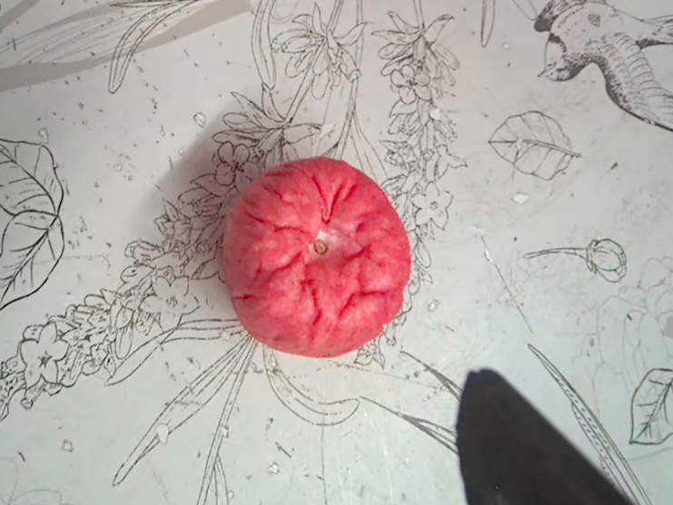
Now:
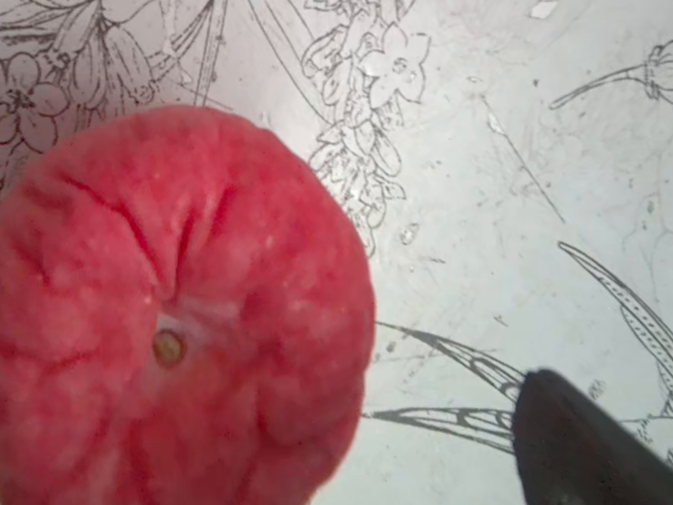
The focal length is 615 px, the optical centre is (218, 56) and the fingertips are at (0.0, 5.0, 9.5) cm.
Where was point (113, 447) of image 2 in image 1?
[300, 267]
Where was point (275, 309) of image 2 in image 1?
[369, 231]
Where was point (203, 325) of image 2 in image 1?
[338, 235]
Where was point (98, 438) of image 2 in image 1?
[294, 261]
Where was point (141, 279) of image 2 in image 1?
[319, 205]
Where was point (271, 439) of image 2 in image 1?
[362, 286]
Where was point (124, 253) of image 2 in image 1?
[313, 193]
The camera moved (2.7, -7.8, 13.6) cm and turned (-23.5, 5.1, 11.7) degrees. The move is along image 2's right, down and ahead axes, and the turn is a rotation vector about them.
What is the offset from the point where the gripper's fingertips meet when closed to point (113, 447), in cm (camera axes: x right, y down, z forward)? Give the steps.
Same point in image 1: (300, 267)
Lens distortion: small
Without the rotation = (300, 267) rotated by (23.5, -5.1, -11.7) degrees = (256, -6)
Shift in y = -6 - 447 = -453 px
Pixels from centre = -6 - 56 = -62 px
Depth = (focal length * move down - pixels from centre * move ahead) / shift = (615 * (-7.8) - (-62) * 13.6) / (-453) = (-4797 - (-843.2)) / (-453) = -3953.8 / (-453) = 8.7 cm
Right of the camera: about -1.5 cm
Down from the camera: about 5.2 cm
From the fingertips = (right, down, depth) - fingertips = (-1.5, 5.2, 8.7) - (0.0, 5.0, 9.5) = (-1.5, 0.2, -0.8) cm
Would the fingertips close on that exact spot? yes
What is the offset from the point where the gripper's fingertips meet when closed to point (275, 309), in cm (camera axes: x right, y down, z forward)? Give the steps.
Same point in image 1: (369, 231)
Lens distortion: small
Without the rotation = (369, 231) rotated by (23.5, -5.1, -11.7) degrees = (315, -53)
Shift in y = -53 - 309 = -362 px
Pixels from centre = -53 - 56 = -109 px
Depth = (focal length * move down - pixels from centre * move ahead) / shift = (615 * (-7.8) - (-109) * 13.6) / (-362) = (-4797 - (-1482.4)) / (-362) = -3314.6 / (-362) = 9.2 cm
Right of the camera: about 0.9 cm
Down from the camera: about 3.5 cm
From the fingertips = (right, down, depth) - fingertips = (0.9, 3.5, 9.2) - (0.0, 5.0, 9.5) = (0.9, -1.5, -0.3) cm
Would the fingertips close on that exact spot? maybe
